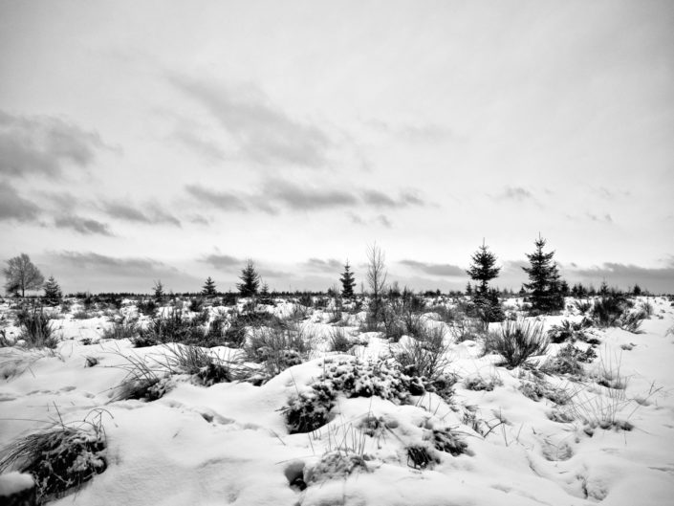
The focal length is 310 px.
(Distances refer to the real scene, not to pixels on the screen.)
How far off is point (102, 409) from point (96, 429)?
24 centimetres

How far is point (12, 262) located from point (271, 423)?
163 feet

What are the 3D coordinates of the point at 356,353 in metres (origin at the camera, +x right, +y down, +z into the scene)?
(0.28, 1.49, 4.52)

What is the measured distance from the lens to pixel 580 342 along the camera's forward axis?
5.80m

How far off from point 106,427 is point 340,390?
1693 mm

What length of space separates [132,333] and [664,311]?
55.5 ft

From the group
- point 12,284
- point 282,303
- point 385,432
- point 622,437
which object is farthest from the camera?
point 12,284

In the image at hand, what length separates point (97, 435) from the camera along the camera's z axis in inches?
77.4

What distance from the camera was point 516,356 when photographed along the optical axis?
4.69 meters

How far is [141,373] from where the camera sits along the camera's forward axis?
311 cm

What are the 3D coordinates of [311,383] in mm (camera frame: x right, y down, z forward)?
(-228, 1147, 2697)

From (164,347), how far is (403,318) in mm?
4881

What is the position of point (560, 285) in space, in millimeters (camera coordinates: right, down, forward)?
(14633, 2126, 20000)

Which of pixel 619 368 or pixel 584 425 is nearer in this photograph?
pixel 584 425

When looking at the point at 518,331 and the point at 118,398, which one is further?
the point at 518,331

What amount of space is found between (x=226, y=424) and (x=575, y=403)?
3.67m

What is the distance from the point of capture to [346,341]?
16.6ft

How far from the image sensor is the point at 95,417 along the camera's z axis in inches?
83.2

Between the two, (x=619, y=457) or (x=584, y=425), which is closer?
(x=619, y=457)

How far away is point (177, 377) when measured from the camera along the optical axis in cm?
305

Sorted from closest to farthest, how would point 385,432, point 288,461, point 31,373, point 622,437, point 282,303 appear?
1. point 288,461
2. point 385,432
3. point 622,437
4. point 31,373
5. point 282,303

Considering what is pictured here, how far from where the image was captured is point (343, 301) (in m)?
15.3

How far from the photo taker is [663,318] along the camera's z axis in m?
9.30
